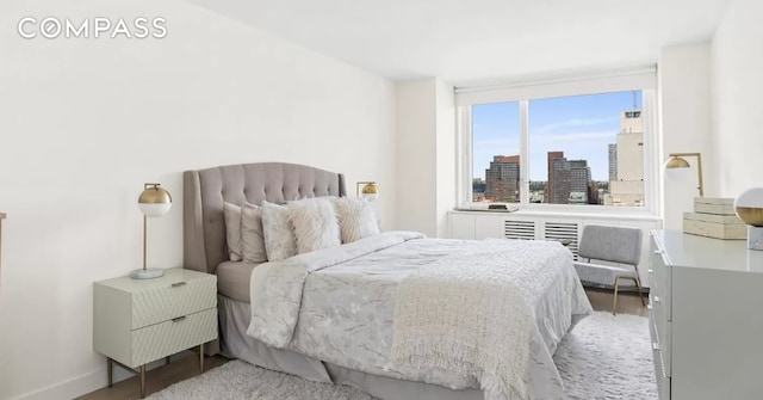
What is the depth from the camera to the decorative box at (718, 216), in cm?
225.2
